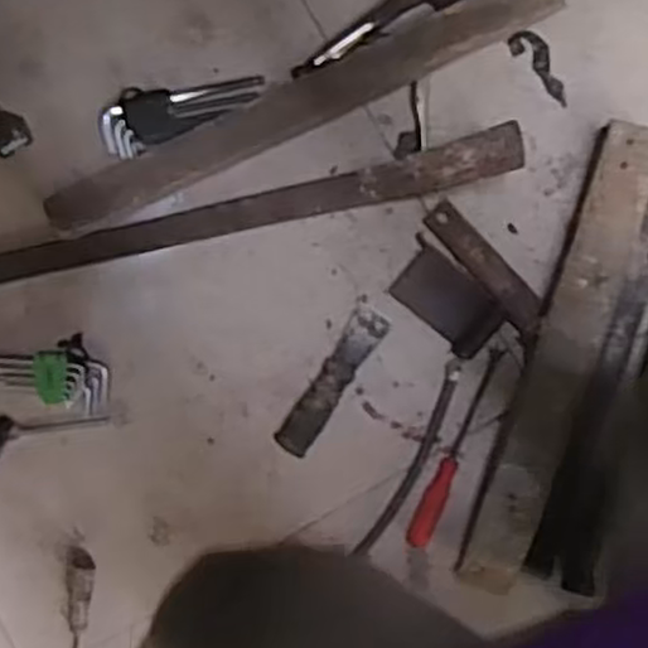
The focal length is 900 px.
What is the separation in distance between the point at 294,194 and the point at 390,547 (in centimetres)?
36.6

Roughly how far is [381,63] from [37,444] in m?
0.511

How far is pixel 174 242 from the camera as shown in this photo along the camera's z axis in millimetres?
923

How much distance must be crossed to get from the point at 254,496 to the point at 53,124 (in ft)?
1.435

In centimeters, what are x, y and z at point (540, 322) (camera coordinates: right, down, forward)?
(21.0, -0.1, 87.4)

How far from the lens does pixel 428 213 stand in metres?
0.896

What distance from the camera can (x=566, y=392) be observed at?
83.7 cm

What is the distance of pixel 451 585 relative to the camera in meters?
0.859

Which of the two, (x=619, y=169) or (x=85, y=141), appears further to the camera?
(x=85, y=141)

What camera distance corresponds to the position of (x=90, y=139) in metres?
0.965

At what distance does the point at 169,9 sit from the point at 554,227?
444 millimetres

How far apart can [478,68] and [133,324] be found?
42.8cm

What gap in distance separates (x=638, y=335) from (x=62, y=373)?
569 millimetres

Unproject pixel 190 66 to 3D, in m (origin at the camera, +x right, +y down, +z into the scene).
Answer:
(-0.134, -0.259, 0.929)

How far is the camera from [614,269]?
0.835 meters

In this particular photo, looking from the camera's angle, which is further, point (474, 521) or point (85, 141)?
point (85, 141)

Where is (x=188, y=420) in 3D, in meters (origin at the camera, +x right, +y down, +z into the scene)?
(-0.137, 0.098, 0.911)

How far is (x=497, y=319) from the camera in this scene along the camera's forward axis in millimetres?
880

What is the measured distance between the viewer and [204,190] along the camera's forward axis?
0.916 m

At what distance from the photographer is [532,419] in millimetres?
839
